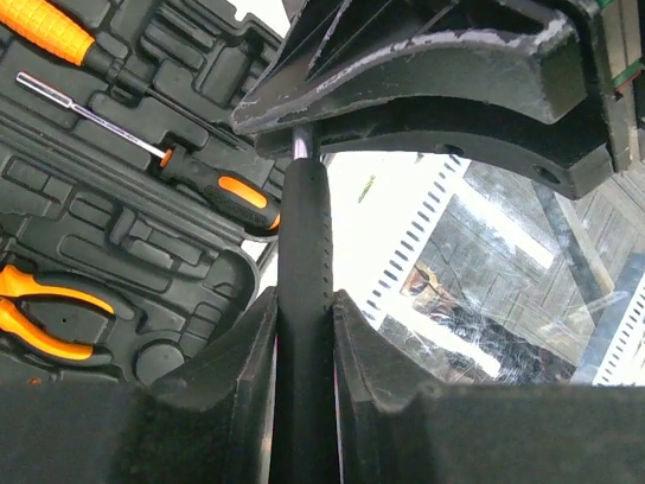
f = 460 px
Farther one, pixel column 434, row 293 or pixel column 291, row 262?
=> Pixel column 434, row 293
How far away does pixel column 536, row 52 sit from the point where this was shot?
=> 87 mm
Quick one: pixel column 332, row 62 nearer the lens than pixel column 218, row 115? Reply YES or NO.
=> YES
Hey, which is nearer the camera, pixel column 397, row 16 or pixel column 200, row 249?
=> Pixel column 397, row 16
